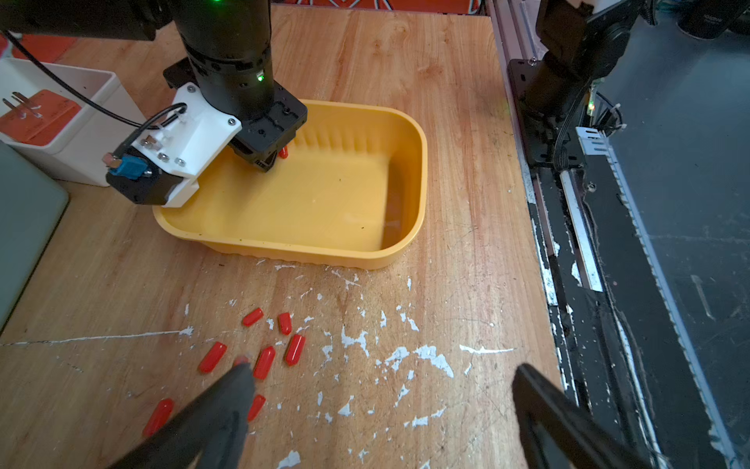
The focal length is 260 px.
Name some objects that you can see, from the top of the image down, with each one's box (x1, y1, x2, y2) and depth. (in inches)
1. white plastic box: [0, 58, 145, 186], 10.6 in
2. yellow plastic tray: [154, 100, 427, 269], 12.4 in

